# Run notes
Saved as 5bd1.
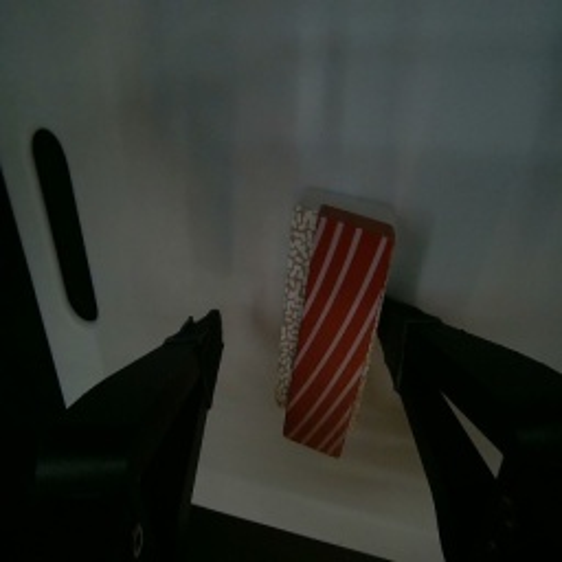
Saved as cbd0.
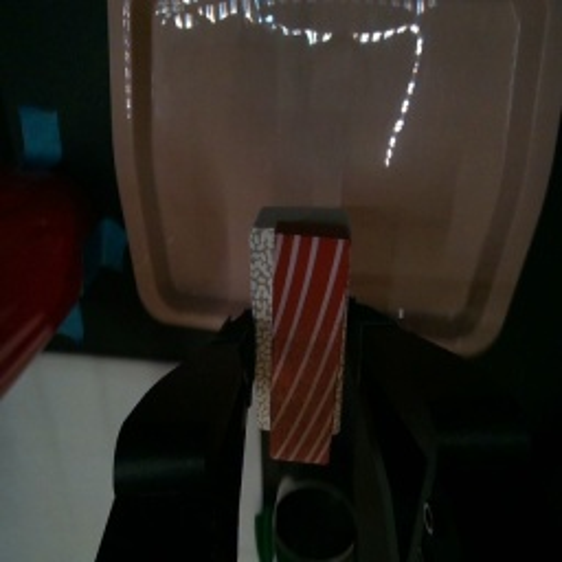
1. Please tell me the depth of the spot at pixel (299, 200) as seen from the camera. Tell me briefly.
Maybe 20.8 cm.
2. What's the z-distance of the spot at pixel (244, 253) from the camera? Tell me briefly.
The depth is 21.9 cm.
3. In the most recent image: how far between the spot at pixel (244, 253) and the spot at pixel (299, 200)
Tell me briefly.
The distance is about 4.3 cm.
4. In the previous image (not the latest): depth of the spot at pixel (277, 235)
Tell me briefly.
Around 12.1 cm.
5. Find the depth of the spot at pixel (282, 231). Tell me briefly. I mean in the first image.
Estimated at 12.0 cm.
